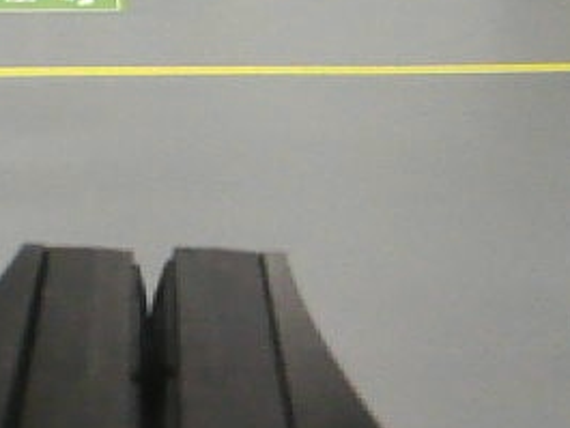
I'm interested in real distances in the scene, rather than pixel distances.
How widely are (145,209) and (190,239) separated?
13.2cm

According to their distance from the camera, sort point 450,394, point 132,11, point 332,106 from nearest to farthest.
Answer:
point 450,394 < point 332,106 < point 132,11

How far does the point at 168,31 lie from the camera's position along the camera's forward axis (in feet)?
9.437

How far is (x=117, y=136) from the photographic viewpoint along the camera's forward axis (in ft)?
7.453

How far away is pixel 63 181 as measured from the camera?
2068 millimetres

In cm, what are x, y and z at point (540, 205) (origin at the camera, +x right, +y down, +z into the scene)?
(48.6, -2.2, 216.8)

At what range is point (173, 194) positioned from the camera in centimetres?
206.6

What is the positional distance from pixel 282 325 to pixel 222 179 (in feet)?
6.686

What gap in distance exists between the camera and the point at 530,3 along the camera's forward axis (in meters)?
3.307

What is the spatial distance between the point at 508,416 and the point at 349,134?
36.14 inches

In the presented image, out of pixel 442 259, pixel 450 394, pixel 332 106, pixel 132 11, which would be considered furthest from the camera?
pixel 132 11

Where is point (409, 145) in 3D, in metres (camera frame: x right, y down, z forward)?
(0.265, -0.150, 2.351)

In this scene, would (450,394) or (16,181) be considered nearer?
(450,394)

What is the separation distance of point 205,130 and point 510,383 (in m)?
0.931

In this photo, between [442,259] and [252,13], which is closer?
[442,259]

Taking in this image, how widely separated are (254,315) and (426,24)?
304.7cm

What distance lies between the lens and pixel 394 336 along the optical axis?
1733 mm

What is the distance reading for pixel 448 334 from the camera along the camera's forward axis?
5.754ft

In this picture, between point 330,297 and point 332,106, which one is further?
point 332,106

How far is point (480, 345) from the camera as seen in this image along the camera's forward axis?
5.706ft

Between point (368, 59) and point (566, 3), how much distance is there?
0.853m

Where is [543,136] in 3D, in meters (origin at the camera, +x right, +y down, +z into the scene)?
(0.560, -0.175, 2.455)

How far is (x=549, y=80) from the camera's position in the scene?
2757mm
